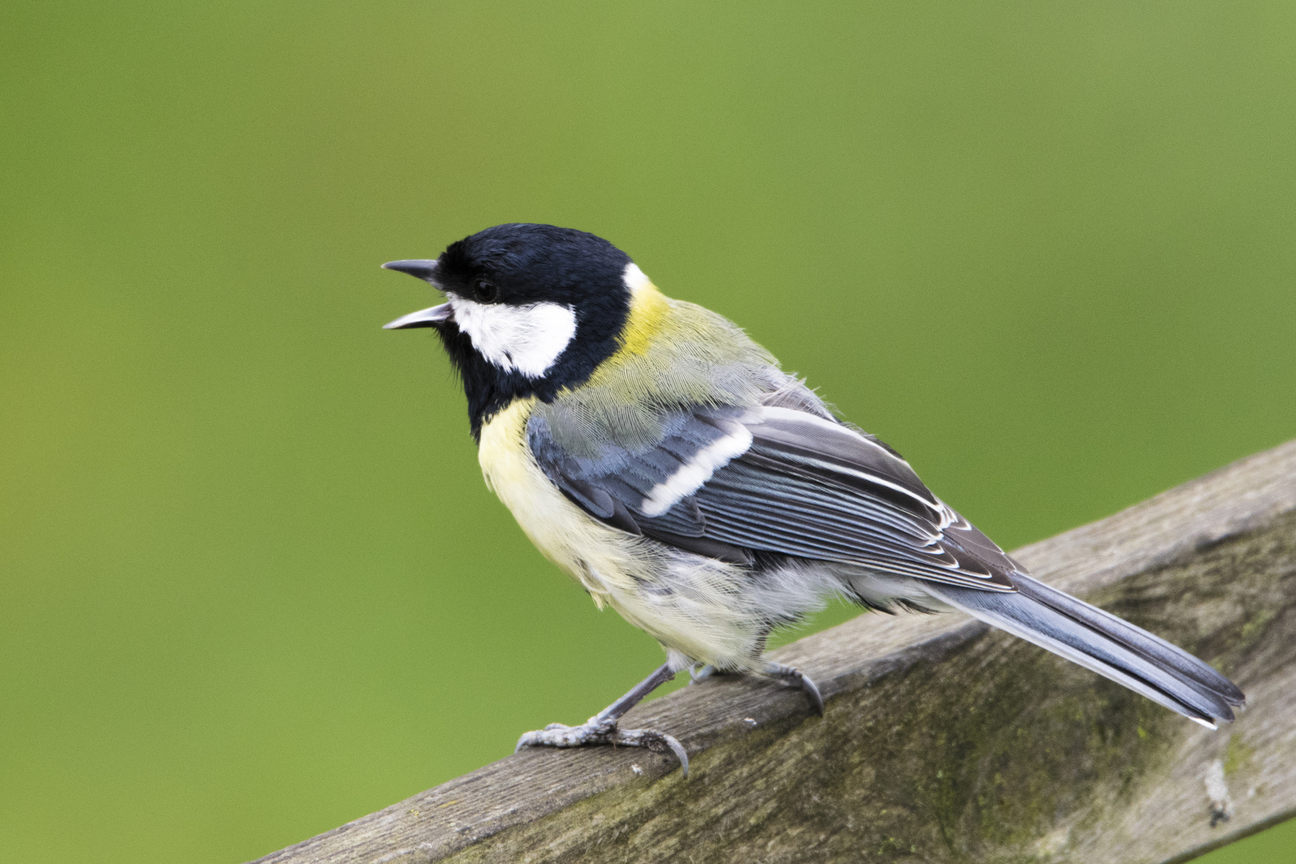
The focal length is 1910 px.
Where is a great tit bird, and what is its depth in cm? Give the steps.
Pixel: (719, 483)
Endpoints: (389, 263), (1212, 723)
Size in pixels = sqrt((1212 - 389)^2 + (723 - 263)^2) = 943 px
Physical size: about 13.2 cm
Depth = focal length * physical size / size in pixels = 1910 * 13.2 / 943 = 26.7 cm
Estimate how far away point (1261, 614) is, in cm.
26.0
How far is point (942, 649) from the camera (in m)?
0.249
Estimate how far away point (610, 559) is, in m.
0.262
